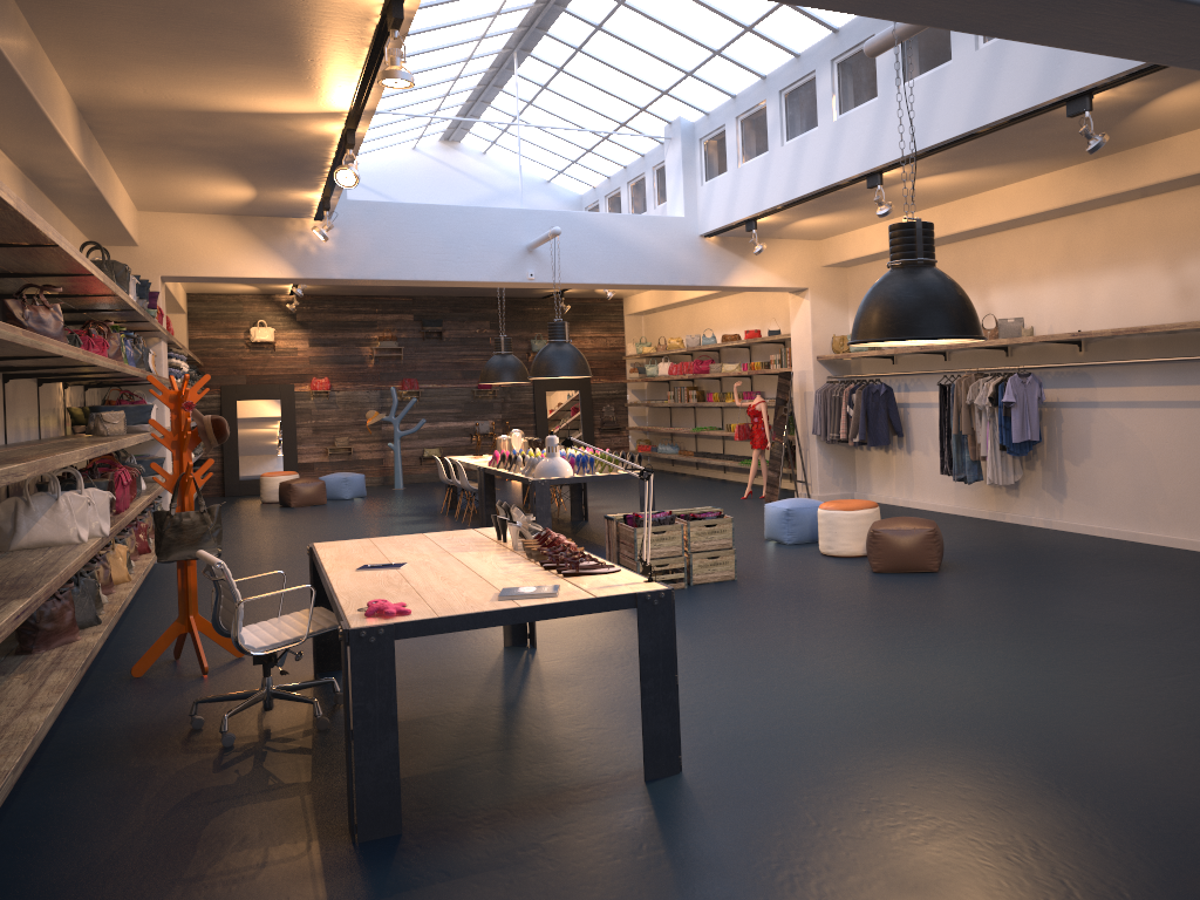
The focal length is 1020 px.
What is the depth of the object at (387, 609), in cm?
380.3
